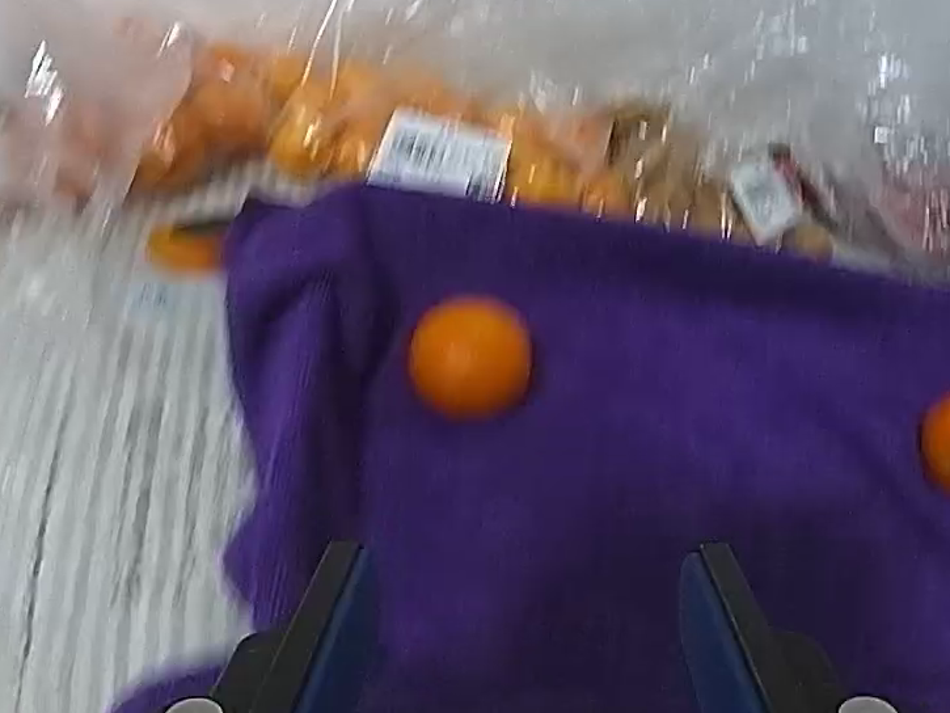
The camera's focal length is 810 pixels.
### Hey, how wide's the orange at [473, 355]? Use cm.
4.0

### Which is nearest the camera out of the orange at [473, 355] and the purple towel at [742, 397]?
orange

